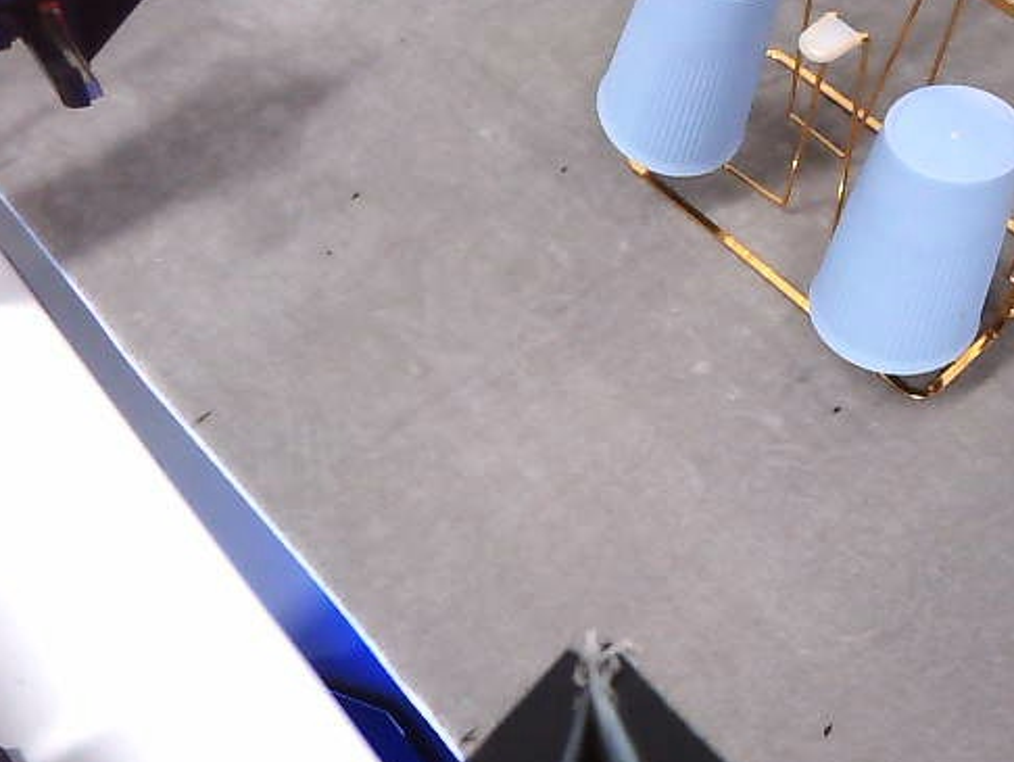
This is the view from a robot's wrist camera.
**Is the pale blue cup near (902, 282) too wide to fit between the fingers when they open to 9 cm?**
No

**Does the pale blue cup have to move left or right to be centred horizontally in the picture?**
Left

